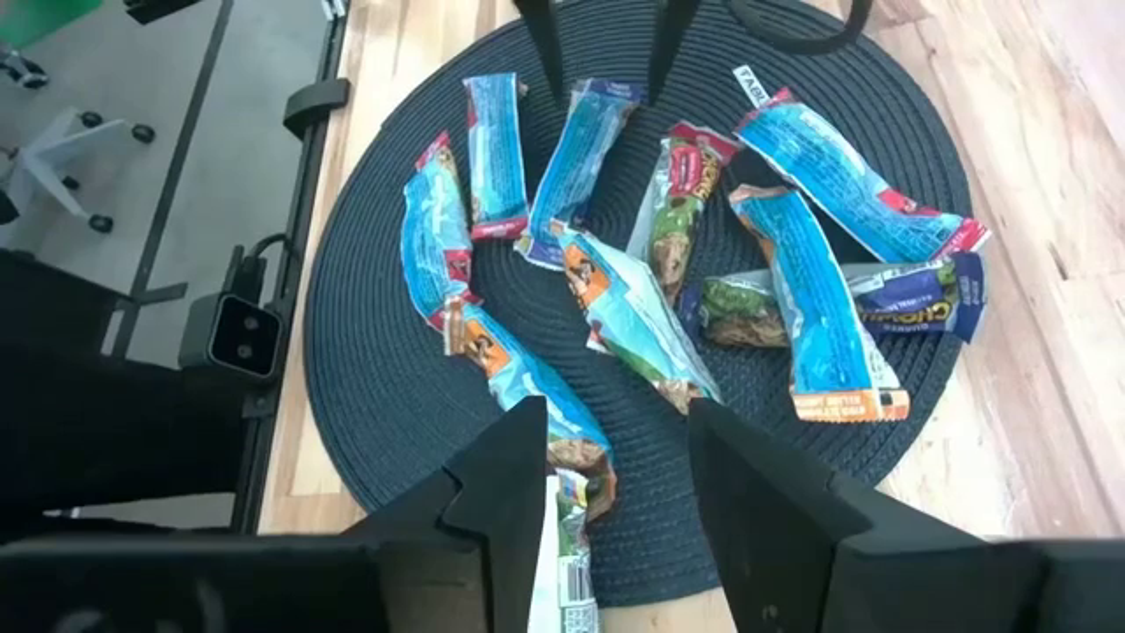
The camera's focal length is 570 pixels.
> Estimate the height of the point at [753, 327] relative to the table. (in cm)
Approx. 2.3 centimetres.
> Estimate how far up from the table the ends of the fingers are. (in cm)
Approx. 16.4 centimetres.
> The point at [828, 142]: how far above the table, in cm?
Approx. 3.0 centimetres.
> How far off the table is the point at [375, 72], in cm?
Approx. 0.0 centimetres.
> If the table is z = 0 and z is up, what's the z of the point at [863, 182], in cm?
Approx. 2.7 centimetres.
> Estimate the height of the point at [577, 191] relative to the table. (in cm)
Approx. 2.5 centimetres.
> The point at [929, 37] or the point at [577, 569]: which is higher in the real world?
The point at [577, 569].
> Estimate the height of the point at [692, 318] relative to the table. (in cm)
Approx. 1.8 centimetres.
